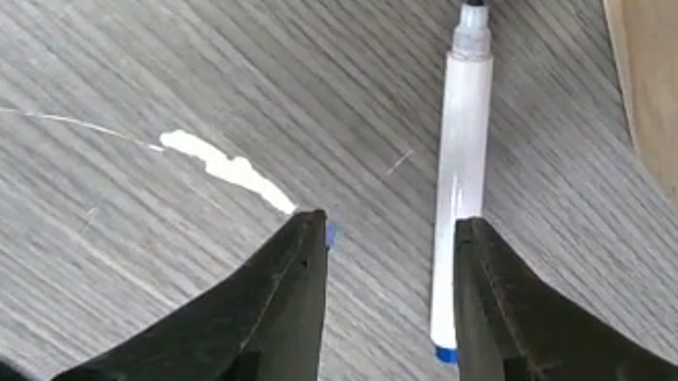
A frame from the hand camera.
The straight-line distance between the gripper tips and the white pen at pixel (466, 93) is three centimetres.
